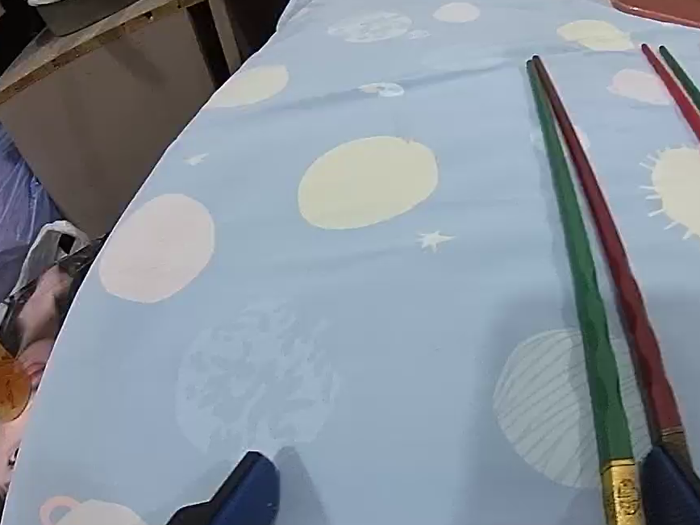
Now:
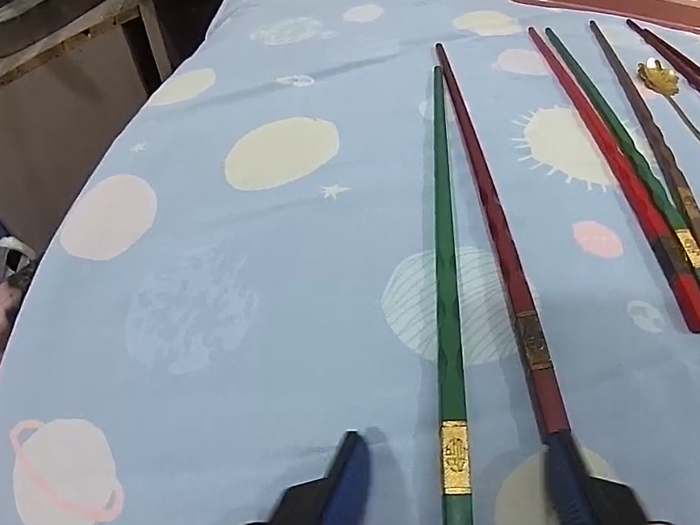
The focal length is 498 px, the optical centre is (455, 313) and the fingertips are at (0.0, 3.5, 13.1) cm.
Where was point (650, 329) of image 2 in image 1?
out of view
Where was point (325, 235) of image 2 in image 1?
[425, 299]
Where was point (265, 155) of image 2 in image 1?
[348, 183]
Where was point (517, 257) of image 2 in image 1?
[658, 354]
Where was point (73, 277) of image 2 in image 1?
[114, 321]
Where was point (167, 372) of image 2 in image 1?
[225, 460]
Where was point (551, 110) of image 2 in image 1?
[678, 151]
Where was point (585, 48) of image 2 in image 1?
out of view
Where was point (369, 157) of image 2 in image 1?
[474, 197]
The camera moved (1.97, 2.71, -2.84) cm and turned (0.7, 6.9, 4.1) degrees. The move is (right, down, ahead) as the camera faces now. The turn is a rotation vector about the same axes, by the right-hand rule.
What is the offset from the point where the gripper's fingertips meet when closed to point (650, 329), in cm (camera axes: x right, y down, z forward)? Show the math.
In image 1: out of view, so can't triangulate
Depth ≈ 15.3 cm
Right of the camera ≈ 6.3 cm
Down from the camera ≈ 0.5 cm
Offset = (right, down, depth) − fingertips = (6.3, 0.5, 15.3) − (0.0, 3.5, 13.1) = (6.3, -3.0, 2.2) cm
Between the fingers? no
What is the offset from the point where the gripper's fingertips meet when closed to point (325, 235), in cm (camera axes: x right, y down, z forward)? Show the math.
In image 1: (425, 299)
Lens distortion: small
Without the rotation = (425, 299) rotated by (-0.7, -6.9, -4.1) degrees = (363, 309)
Parallax in y = 309 − 235 = 74 px
Pixels from centre = 309 − 313 = -4 px
Depth = (focal length × move down − pixels from centre × move ahead) ÷ parallax = (498 × 2.71 − (-4) × (-2.84)) ÷ 74 = (1349.58 − 11.36) ÷ 74 = 1338.22 ÷ 74 = 18.1 cm
Right of the camera ≈ -4.9 cm
Down from the camera ≈ -2.9 cm
Offset = (right, down, depth) − fingertips = (-4.9, -2.9, 18.1) − (0.0, 3.5, 13.1) = (-4.9, -6.4, 5.0) cm
Between the fingers? no
